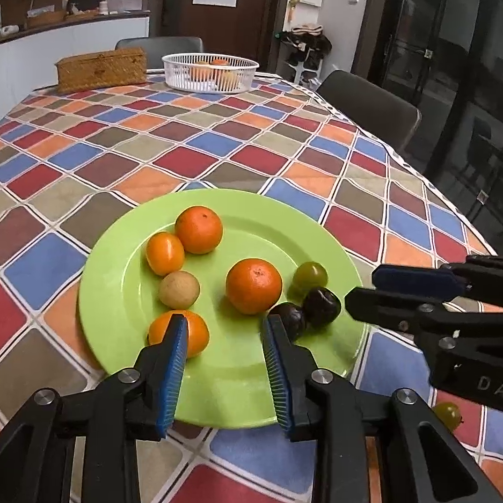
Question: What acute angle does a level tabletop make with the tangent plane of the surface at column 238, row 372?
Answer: Around 24 degrees

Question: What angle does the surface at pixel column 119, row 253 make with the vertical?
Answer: Around 72 degrees

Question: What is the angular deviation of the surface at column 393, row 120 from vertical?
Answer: Around 26 degrees

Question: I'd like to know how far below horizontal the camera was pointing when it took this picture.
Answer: Around 44 degrees

